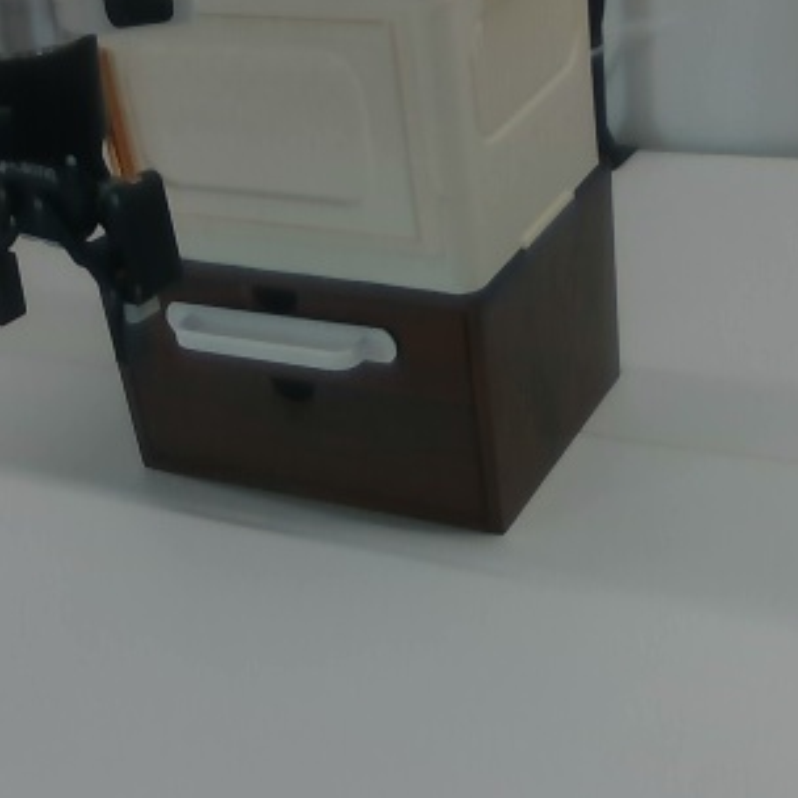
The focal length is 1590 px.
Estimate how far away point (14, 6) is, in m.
0.727
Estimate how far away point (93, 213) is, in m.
0.811
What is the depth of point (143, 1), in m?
0.748
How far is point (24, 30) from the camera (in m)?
0.733
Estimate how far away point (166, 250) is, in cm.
80.1
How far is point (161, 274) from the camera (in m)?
0.804
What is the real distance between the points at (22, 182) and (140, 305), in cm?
8.5
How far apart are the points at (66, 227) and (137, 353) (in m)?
0.075
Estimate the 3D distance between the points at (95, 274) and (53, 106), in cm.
8.9
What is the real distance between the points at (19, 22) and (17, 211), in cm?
11.8
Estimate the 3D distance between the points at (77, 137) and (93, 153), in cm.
1.3
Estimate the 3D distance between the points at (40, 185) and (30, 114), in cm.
5.0
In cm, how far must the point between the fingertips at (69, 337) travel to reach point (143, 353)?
5.5
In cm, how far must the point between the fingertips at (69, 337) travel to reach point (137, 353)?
5.7
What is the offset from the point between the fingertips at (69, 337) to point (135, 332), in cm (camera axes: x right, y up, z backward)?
4.2, -0.1, 4.3
